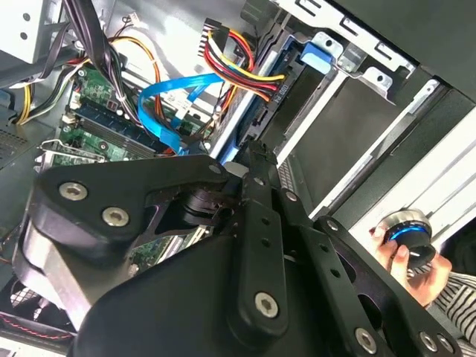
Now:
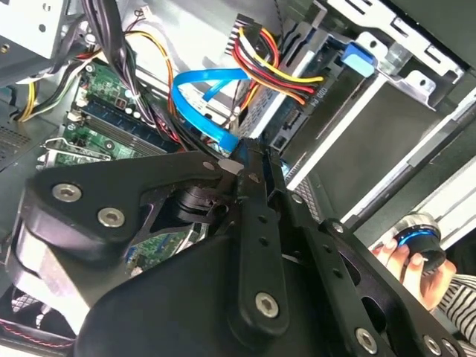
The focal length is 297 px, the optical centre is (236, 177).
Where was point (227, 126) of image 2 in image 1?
[212, 125]
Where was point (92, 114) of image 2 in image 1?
[85, 117]
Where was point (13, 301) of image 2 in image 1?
[12, 296]
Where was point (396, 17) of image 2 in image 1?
[345, 17]
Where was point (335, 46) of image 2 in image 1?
[297, 46]
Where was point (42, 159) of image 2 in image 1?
[39, 160]
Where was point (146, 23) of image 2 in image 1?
[134, 29]
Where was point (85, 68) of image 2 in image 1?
[77, 73]
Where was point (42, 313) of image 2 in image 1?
[39, 307]
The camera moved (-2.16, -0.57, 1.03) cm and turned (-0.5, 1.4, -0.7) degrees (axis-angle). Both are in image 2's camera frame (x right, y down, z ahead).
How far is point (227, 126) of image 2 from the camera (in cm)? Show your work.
Match in image 1: (212, 125)
Lens distortion: small
With the camera's turn undone = (212, 125) rotated by (0.5, -1.4, 0.7) degrees = (205, 122)
Parallax in x = 205 - 227 = -22 px
Pixels from centre = 205 - 236 = -31 px
Depth = (focal length · move right - pixels from centre · move ahead) / parallax = (297 · (-2.16) - (-31) · 1.03) / (-22) = (-641.52 - (-31.93)) / (-22) = -609.59 / (-22) = 27.7 cm
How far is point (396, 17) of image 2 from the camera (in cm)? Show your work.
Match in image 1: (345, 17)
Lens distortion: small
With the camera's turn undone = (345, 17) rotated by (0.5, -1.4, 0.7) degrees = (339, 16)
Parallax in x = 339 - 396 = -57 px
Pixels from centre = 339 - 236 = 103 px
Depth = (focal length · move right - pixels from centre · move ahead) / parallax = (297 · (-2.16) - 103 · 1.03) / (-57) = (-641.52 - 106.09) / (-57) = -747.61 / (-57) = 13.1 cm
